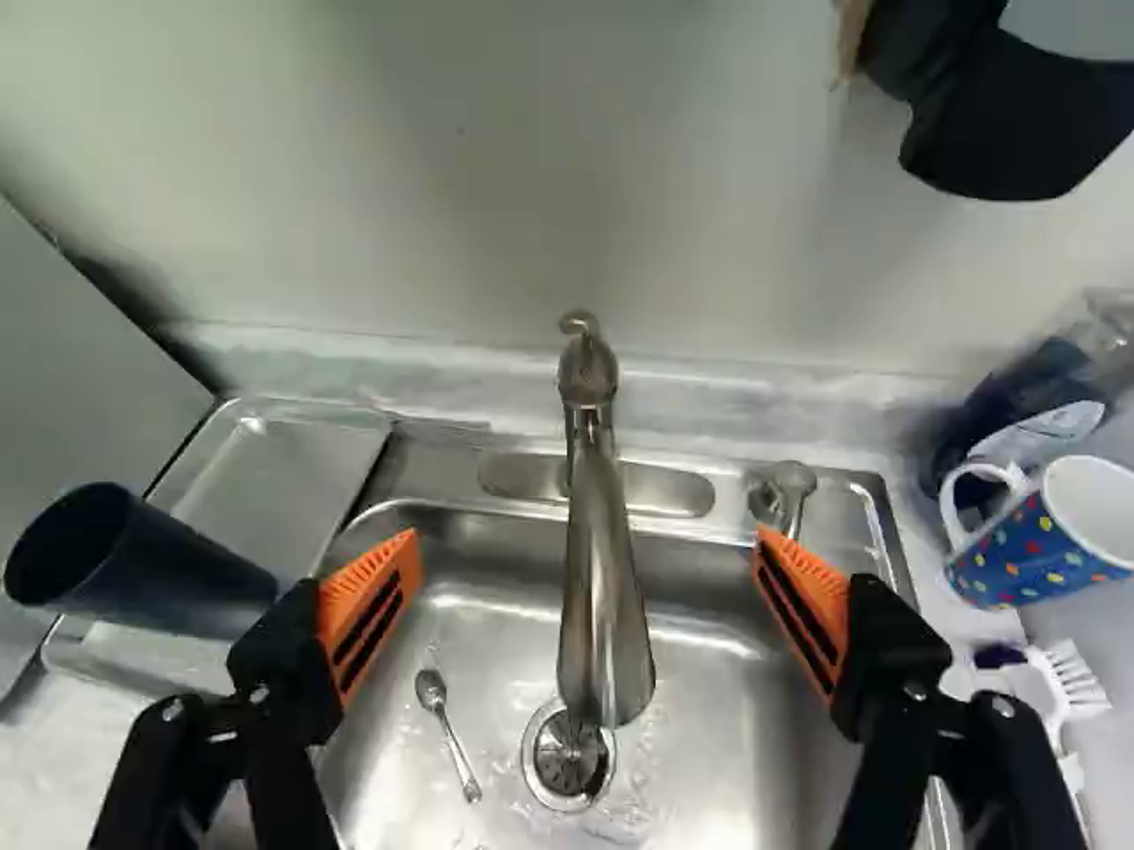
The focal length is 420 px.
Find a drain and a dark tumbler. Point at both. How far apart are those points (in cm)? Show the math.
Drain: at (567, 755), depth ~ 50.9 cm
Dark tumbler: at (135, 558), depth ~ 28.0 cm
Difference across the image ~ 41.2 cm
Depth difference = 50.9 - 28.0 = 22.9 cm
Straight-line distance = sqrt(difference across the image**2 + depth difference**2) = sqrt(41.2**2 + 22.9**2) = 47.1 cm
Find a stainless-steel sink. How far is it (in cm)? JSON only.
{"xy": [709, 781], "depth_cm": 48.2}
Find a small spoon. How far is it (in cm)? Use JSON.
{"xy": [449, 732], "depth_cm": 52.4}
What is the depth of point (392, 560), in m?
0.159
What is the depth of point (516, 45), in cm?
25.6
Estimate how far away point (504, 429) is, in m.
0.524
